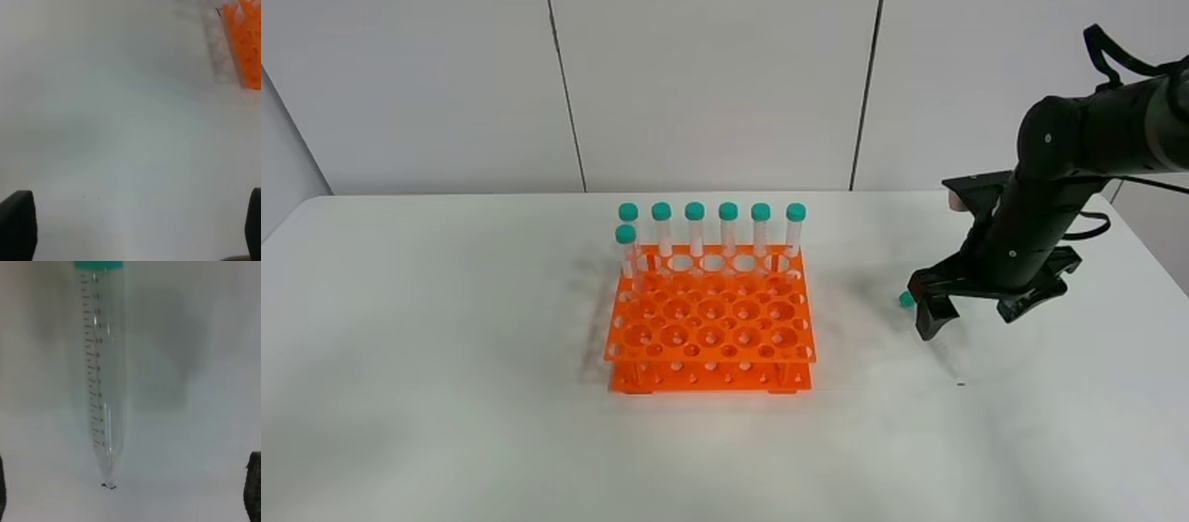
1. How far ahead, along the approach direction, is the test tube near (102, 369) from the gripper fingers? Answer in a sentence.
Along the tool axis, the test tube near (102, 369) sits beyond the tool tip by 2.5 inches.
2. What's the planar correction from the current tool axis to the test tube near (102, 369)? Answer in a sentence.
In the plane at right angles to the fingers, the tool must move to align with the test tube near (102, 369) by 0.4 inches left and 0.8 inches up.
